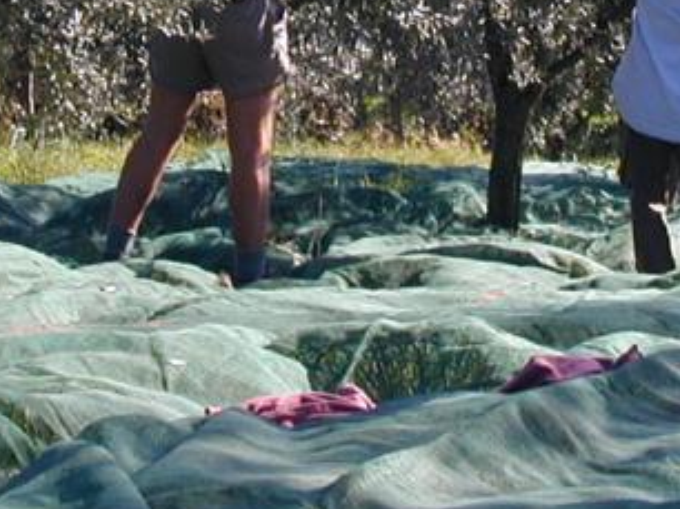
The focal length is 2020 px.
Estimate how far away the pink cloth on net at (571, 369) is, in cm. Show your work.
Edges: (503, 384), (641, 353)
Actual size ~ 32.2 cm
Apparent size = sqrt((641 - 503)**2 + (384 - 353)**2) = 141 px
Depth = focal length * actual size / apparent size = 2020 * 32.2 / 141 = 461.3 cm
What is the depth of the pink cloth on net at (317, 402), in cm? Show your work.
Edges: (248, 414), (373, 398)
Actual size ~ 28.2 cm
Apparent size = sqrt((373 - 248)**2 + (414 - 398)**2) = 126 px
Depth = focal length * actual size / apparent size = 2020 * 28.2 / 126 = 452.1 cm
